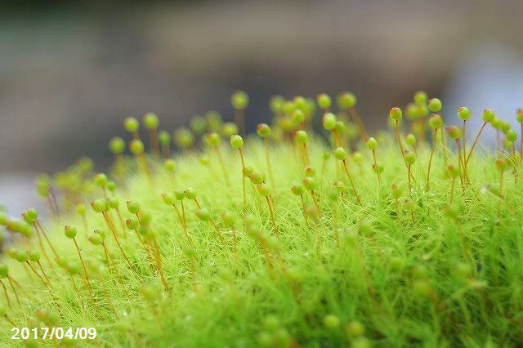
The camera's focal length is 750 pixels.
Is distance camera to the thin stalk at pixel (431, 160) smaller than 30 centimeters?
A: Yes B: No
=> A
Is distance camera to point (457, 297) smaller than 5 centimeters?
A: No B: Yes
=> A
Is distance camera to point (247, 274) smaller than 9.1 centimeters?
A: No B: Yes
=> A
Is distance camera to point (28, 243) smaller than 7.5 centimeters?
A: Yes B: No
=> B
Is distance camera to point (124, 236) smaller than 20 centimeters?
A: Yes B: No
=> A
Distance of the thin stalk at pixel (431, 160) relative to point (457, 297)?
A: 1.3 centimeters B: 2.8 centimeters
=> B
Estimate how far point (124, 236) lies from point (247, 274) in the physical scene.
A: 1.9 centimeters B: 2.9 centimeters
=> B
